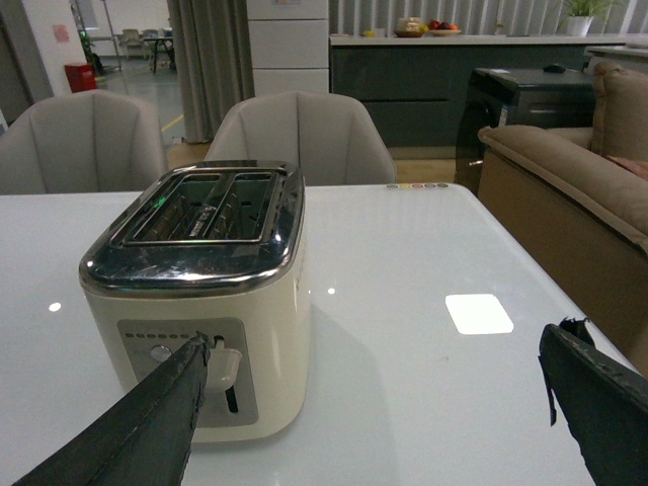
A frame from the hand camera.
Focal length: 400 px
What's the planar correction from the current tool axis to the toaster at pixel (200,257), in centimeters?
It's 9.2 centimeters left and 7.1 centimeters down in the gripper's frame.
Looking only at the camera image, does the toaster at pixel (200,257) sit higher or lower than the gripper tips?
In the camera image, the toaster at pixel (200,257) appears higher than the gripper tips.
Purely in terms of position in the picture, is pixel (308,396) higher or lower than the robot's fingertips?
In the picture, pixel (308,396) appears lower than the robot's fingertips.
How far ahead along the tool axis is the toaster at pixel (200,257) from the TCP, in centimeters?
That'd be 15.5 centimeters.
